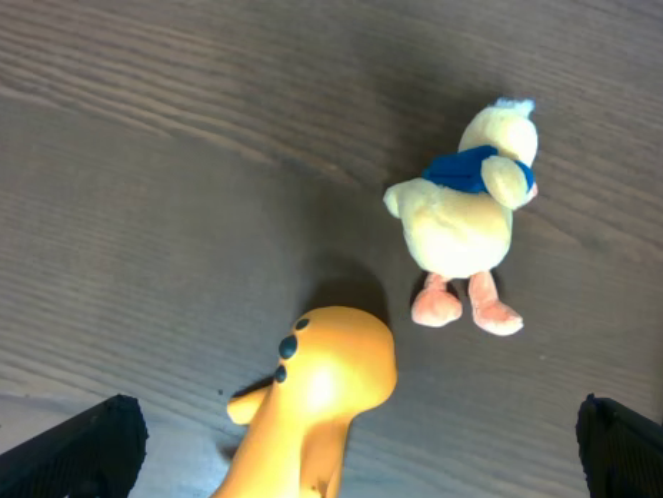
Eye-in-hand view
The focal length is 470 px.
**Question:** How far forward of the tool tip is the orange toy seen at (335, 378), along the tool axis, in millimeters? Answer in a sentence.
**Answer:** The along-axis distance from the fingertips to the orange toy seen at (335, 378) works out to 119 millimeters.

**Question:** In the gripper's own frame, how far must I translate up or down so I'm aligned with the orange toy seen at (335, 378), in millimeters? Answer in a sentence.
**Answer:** For the arm to point straight at the orange toy seen at (335, 378), its up/down shift in the end effector's frame is 91 millimeters down.

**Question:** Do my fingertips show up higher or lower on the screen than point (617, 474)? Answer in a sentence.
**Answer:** In the frame, the fingertips appear higher than point (617, 474).

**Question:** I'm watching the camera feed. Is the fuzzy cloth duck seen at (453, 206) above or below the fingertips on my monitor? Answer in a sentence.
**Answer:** In the image, the fuzzy cloth duck seen at (453, 206) is above the fingertips.

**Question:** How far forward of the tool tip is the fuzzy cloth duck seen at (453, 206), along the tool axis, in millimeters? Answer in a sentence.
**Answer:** The along-axis distance from the fingertips to the fuzzy cloth duck seen at (453, 206) works out to 176 millimeters.

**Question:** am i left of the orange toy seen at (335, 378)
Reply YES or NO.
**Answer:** NO

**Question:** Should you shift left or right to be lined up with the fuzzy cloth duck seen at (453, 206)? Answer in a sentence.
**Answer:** In this image, the fuzzy cloth duck seen at (453, 206) sits on the gripper's right.

